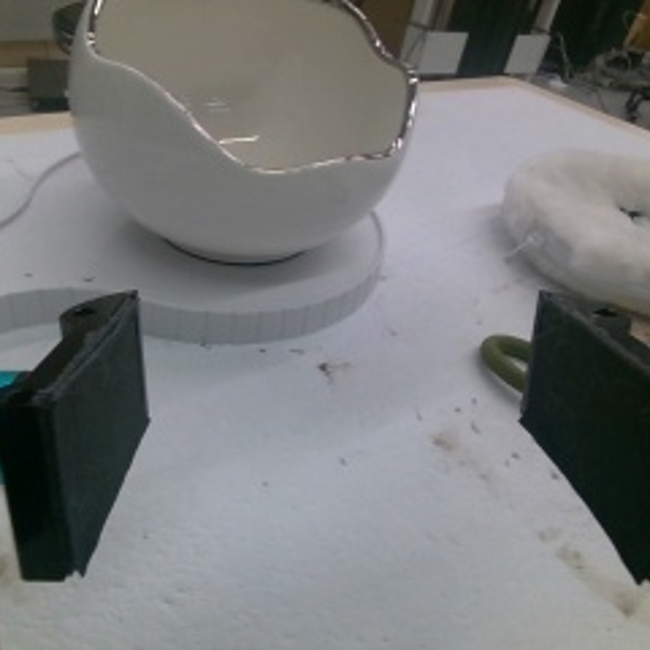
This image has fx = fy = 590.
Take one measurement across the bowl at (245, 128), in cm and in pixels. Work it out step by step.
Real span ≈ 12.5 cm
Edge pixels: (77, 131), (407, 131)
Span in the image = 407 - 77 = 330 px
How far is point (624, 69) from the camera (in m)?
3.549
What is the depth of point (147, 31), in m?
0.244
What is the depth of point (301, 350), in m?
0.233
